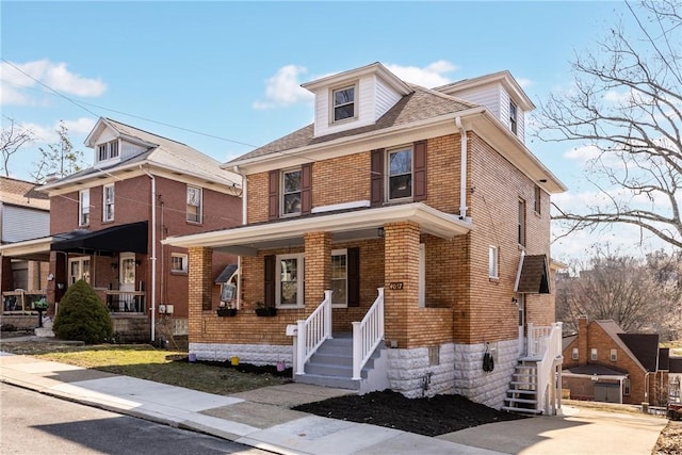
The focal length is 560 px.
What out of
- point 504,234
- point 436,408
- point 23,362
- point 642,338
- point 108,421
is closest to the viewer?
point 108,421

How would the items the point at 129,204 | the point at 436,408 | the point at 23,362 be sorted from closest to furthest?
1. the point at 436,408
2. the point at 23,362
3. the point at 129,204

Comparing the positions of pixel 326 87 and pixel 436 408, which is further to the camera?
pixel 326 87

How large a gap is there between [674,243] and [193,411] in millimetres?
11398

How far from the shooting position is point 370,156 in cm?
1509

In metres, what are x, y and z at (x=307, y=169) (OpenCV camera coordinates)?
(-0.97, -1.67, 16.39)

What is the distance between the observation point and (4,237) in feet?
93.2

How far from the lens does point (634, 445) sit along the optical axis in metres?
9.73

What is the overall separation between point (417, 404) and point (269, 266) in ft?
23.2

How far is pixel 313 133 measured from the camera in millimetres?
17016

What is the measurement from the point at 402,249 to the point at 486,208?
403 cm

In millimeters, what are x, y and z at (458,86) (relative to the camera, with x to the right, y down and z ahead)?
(3607, -4308, 17297)

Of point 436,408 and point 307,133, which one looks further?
point 307,133

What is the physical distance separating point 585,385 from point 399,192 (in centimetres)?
2974

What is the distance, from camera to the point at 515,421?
12531 millimetres

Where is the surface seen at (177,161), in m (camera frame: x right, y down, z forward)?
(-6.90, -2.79, 23.81)

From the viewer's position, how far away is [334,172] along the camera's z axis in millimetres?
15828

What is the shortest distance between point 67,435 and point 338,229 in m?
6.86

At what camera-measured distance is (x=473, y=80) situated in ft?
55.3

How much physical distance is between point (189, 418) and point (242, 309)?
8.33 meters

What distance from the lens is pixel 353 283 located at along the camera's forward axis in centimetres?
1491

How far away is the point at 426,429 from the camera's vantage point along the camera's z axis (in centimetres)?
895

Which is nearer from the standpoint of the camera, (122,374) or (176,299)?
(122,374)
